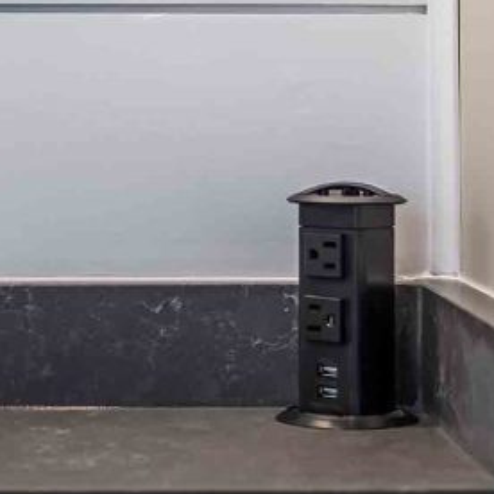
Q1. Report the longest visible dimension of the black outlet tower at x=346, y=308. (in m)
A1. 0.23 m

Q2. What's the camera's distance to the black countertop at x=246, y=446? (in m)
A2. 1.80 m

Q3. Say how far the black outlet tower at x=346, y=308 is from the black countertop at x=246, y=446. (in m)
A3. 0.17 m

